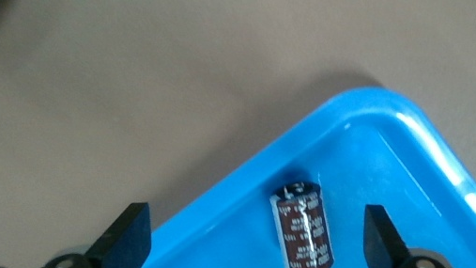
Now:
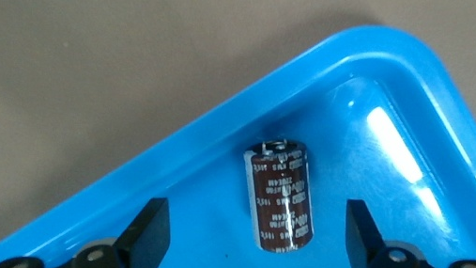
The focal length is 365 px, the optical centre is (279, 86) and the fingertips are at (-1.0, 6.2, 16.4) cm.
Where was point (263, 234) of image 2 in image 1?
[292, 264]
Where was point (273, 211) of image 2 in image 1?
[298, 244]
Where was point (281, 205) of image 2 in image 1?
[304, 239]
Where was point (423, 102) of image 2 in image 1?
[414, 144]
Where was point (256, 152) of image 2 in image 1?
[280, 197]
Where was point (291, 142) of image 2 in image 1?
[307, 184]
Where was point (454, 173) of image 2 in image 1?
[448, 199]
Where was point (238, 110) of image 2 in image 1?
[262, 166]
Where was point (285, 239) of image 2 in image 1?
[311, 267]
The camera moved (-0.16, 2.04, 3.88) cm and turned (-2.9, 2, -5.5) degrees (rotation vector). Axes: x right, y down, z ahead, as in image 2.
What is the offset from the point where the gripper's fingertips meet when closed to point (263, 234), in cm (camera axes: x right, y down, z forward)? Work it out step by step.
Same point in image 1: (292, 264)
Lens distortion: small
Corrected for the turn = (292, 264) rotated by (2.9, -2, 5.5) degrees = (263, 242)
Parallax in y = 242 - 234 = 8 px, too small to triangulate
Estimated depth ≈ 16.9 cm
Right of the camera = (x - centre x) × depth / focal length = (263 - 279) × 16.9 / 365 = -0.7 cm
Down from the camera = (y - centre y) × depth / focal length = (234 - 86) × 16.9 / 365 = 6.9 cm
From the fingertips = (right, down, depth) - fingertips = (-0.7, 6.9, 16.9) - (-1.0, 6.2, 16.4) = (0.3, 0.7, 0.5) cm
Would the fingertips close on that exact spot? yes
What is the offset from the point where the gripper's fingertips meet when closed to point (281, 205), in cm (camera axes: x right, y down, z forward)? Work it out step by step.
Same point in image 1: (304, 239)
Lens distortion: small
Corrected for the turn = (304, 239) rotated by (2.9, -2, 5.5) degrees = (277, 219)
Parallax in y = 219 - 205 = 14 px
Pixels from centre = 219 - 86 = 133 px
Depth = (focal length × move down - pixels from centre × move ahead) / parallax = (365 × 2.04 - 133 × 3.88) / 14 = (744.6 - 516.04) / 14 = 228.56 / 14 = 16.3 cm
Right of the camera = (x - centre x) × depth / focal length = (281 - 279) × 16.3 / 365 = 0.1 cm
Down from the camera = (y - centre y) × depth / focal length = (205 - 86) × 16.3 / 365 = 5.3 cm
From the fingertips = (right, down, depth) - fingertips = (0.1, 5.3, 16.3) - (-1.0, 6.2, 16.4) = (1.1, -0.9, -0.1) cm
Would the fingertips close on that exact spot? yes
